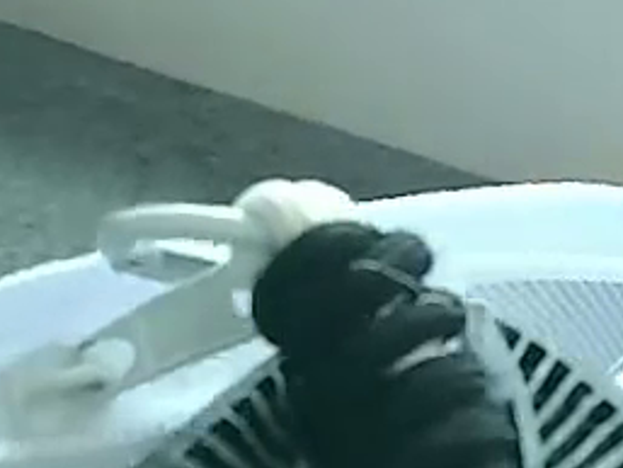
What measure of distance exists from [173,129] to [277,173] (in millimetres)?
59

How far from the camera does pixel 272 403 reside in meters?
0.109

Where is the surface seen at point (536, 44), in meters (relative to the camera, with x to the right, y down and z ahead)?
(0.107, -0.090, 0.512)

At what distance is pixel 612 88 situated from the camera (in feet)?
1.670

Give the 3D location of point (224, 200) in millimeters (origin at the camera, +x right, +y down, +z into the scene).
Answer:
(-39, -16, 511)

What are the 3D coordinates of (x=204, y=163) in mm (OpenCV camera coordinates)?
(-50, -34, 534)

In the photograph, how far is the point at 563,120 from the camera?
528 mm

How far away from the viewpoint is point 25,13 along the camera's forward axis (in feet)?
2.018

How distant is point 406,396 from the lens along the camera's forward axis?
104mm

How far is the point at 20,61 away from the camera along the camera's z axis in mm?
587

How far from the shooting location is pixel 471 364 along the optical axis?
10.7cm

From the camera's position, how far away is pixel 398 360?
108mm

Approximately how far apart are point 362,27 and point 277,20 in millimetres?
45

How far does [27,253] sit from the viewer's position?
1.529ft
